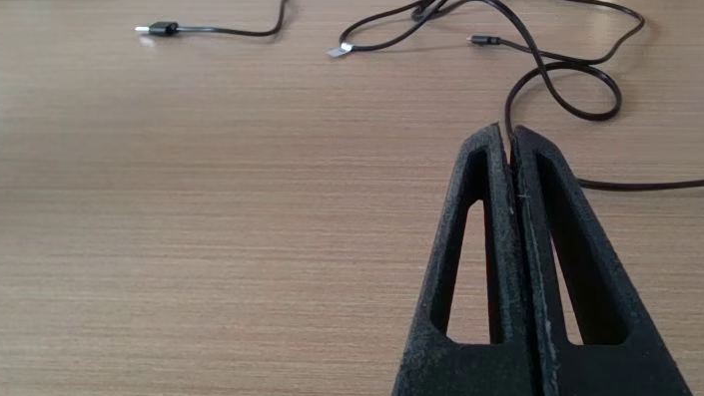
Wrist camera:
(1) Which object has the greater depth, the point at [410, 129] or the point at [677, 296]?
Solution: the point at [410, 129]
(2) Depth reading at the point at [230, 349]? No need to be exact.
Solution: 277 mm
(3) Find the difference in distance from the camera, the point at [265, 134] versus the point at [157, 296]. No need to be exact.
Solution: 86 mm
